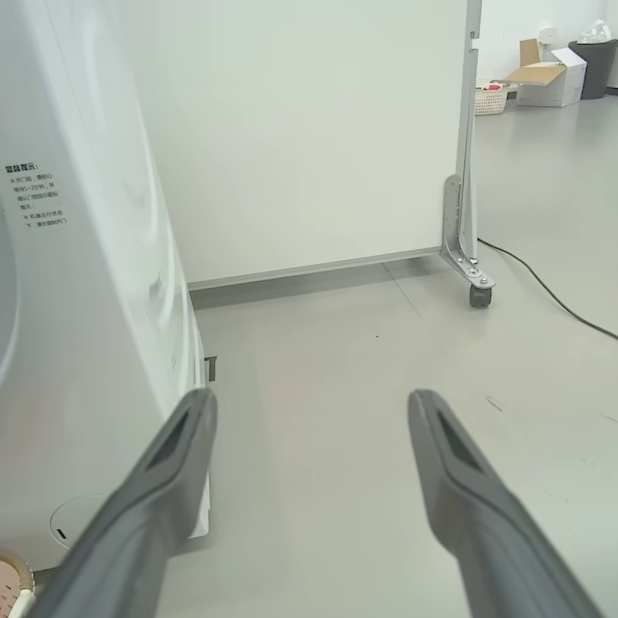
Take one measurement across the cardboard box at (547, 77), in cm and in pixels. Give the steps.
True size ≈ 35.1 cm
Edges: (517, 69), (582, 86)
Size in the image = sqrt((582 - 517)^2 + (86 - 69)^2) = 67 px
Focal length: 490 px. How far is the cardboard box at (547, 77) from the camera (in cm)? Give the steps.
Depth = focal length * true size / size in the image = 490 * 35.1 / 67 = 256.7 cm
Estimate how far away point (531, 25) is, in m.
2.638
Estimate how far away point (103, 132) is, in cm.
40.4
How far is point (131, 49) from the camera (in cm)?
79.2
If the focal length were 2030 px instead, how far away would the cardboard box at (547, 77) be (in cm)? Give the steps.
Depth = focal length * true size / size in the image = 2030 * 35.1 / 67 = 1063.5 cm
